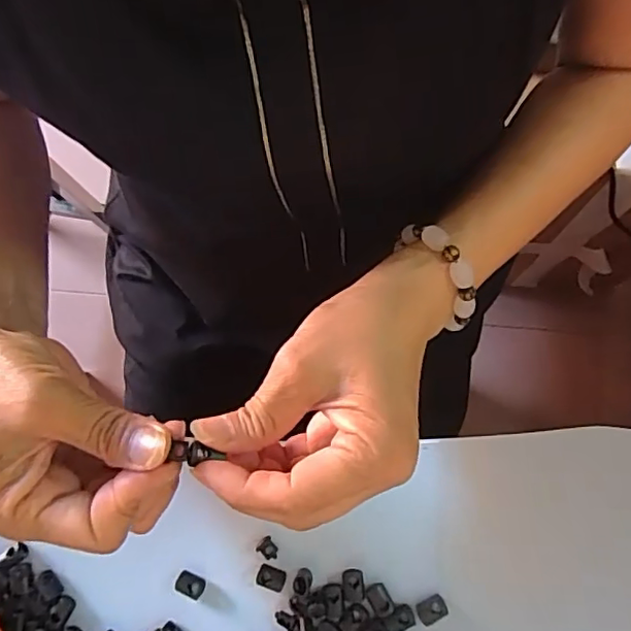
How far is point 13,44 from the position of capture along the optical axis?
0.706 feet

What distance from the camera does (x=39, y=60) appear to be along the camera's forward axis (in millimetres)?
216

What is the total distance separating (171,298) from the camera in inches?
19.94

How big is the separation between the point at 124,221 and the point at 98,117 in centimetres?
25.5

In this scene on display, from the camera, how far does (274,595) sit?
1.013ft

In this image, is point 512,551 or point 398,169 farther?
point 398,169

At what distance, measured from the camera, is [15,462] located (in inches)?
9.44

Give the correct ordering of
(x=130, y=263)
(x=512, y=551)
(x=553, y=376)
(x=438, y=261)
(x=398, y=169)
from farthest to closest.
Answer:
(x=553, y=376) > (x=130, y=263) > (x=398, y=169) > (x=512, y=551) > (x=438, y=261)

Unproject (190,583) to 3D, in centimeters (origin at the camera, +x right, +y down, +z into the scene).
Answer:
(-6.7, 14.3, 31.2)

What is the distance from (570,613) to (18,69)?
35.4cm

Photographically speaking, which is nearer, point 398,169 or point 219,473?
point 219,473

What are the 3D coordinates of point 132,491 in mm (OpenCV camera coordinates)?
(-74, 71, 237)

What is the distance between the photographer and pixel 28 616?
31.1cm

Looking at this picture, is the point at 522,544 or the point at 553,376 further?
the point at 553,376

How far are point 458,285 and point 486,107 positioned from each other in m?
0.13

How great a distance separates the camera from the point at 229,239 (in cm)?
38.7

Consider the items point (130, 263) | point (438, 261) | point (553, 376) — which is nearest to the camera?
point (438, 261)

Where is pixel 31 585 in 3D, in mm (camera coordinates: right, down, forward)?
(-155, 147, 317)

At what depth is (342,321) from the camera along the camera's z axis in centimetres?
24.6

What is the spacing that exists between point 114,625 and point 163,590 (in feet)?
0.10

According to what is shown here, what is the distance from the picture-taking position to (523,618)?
0.30 metres

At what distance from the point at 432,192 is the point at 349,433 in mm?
190

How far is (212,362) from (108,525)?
0.876 ft
